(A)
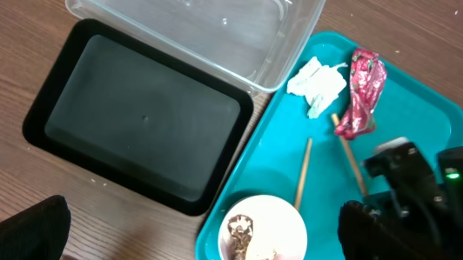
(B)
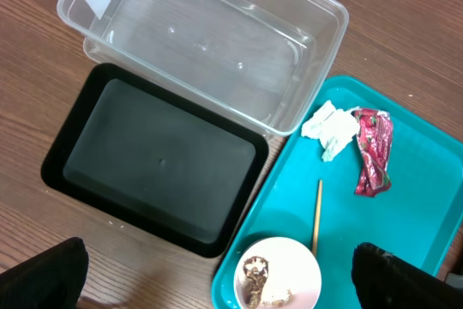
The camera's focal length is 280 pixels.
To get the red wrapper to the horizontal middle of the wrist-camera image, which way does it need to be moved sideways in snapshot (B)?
left
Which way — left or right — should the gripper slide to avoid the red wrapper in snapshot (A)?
left
